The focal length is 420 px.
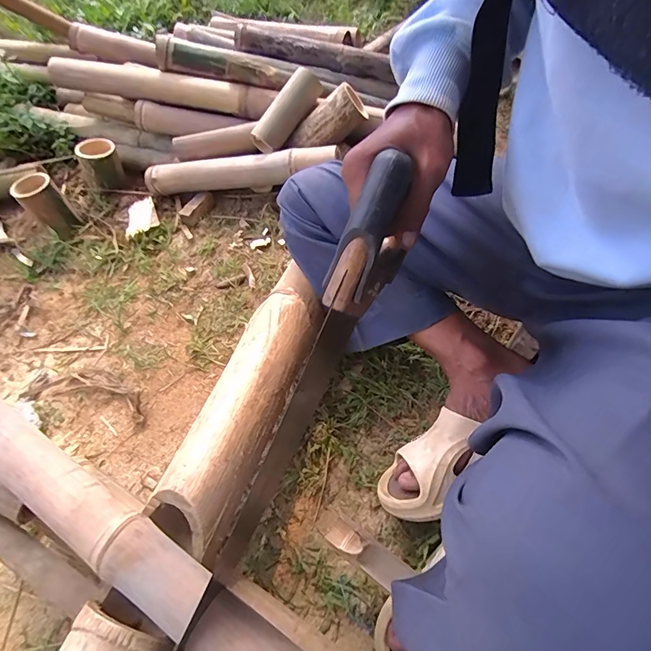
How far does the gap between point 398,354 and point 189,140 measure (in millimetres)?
644

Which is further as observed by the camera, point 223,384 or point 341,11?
point 341,11

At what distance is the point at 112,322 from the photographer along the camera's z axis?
0.780 m

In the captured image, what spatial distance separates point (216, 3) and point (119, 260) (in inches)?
38.65

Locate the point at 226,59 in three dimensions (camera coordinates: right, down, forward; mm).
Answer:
(-210, -566, 894)

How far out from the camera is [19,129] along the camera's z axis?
102.7cm

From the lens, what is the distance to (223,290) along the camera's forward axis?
0.806 m

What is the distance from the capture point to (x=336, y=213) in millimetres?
561

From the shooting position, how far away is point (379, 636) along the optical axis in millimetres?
461

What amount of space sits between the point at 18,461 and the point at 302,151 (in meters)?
0.678

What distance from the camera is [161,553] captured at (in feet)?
1.223

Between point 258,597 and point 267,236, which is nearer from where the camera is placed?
point 258,597

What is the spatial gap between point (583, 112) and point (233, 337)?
1.999 ft

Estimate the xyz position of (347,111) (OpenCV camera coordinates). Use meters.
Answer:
(0.042, -0.415, 0.816)

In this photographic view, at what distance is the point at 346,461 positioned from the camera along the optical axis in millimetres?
601

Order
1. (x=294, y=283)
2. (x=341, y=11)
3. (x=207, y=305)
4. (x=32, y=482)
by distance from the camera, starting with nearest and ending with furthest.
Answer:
(x=32, y=482)
(x=294, y=283)
(x=207, y=305)
(x=341, y=11)

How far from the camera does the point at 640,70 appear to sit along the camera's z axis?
0.173 meters

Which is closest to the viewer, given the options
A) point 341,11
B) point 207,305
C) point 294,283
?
point 294,283

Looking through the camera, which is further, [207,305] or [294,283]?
[207,305]

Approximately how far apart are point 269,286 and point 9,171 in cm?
72.1

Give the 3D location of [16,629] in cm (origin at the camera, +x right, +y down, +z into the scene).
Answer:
(-37.5, 37.0, 51.1)

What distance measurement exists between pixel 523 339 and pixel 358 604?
38.1cm

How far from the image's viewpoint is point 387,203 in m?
0.312
